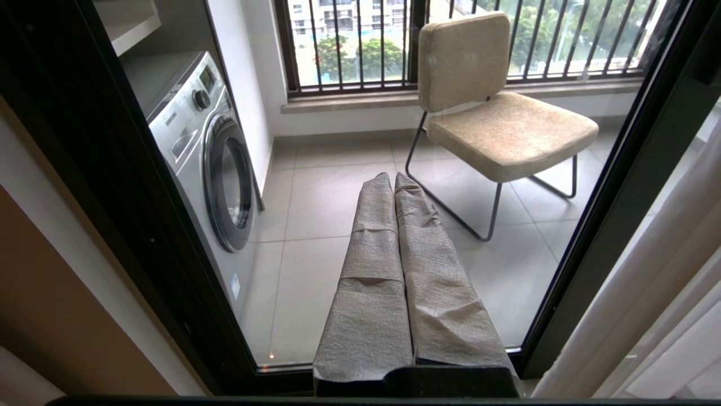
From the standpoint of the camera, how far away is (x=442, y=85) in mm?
1752

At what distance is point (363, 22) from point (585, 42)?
1.377 metres

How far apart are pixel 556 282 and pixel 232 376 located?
0.965 meters

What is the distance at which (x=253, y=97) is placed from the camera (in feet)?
6.474

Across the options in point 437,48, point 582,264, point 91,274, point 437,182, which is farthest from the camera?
point 437,182

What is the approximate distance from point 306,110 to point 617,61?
6.557 feet

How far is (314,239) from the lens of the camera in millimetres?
1759

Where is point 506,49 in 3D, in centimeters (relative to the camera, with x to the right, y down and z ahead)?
(73.7, -82.0, 185.7)

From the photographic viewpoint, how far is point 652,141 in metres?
0.603

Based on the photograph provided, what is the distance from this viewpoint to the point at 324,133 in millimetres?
2393

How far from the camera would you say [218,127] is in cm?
121.1

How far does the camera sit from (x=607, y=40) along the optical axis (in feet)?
7.307

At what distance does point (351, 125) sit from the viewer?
2372 mm

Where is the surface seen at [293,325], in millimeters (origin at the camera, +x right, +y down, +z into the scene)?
(-263, 445, 1411)

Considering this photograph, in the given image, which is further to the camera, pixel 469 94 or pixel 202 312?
pixel 469 94

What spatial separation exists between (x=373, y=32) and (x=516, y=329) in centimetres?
174.8

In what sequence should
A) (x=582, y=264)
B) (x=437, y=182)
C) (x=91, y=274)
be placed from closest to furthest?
1. (x=91, y=274)
2. (x=582, y=264)
3. (x=437, y=182)

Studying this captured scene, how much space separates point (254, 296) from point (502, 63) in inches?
65.47

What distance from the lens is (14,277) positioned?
61.5 cm

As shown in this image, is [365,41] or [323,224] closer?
[323,224]

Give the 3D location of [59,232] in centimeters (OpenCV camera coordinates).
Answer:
(-48.8, 3.5, 58.2)

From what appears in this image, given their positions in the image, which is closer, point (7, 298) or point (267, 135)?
point (7, 298)

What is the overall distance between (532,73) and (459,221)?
1.263 metres
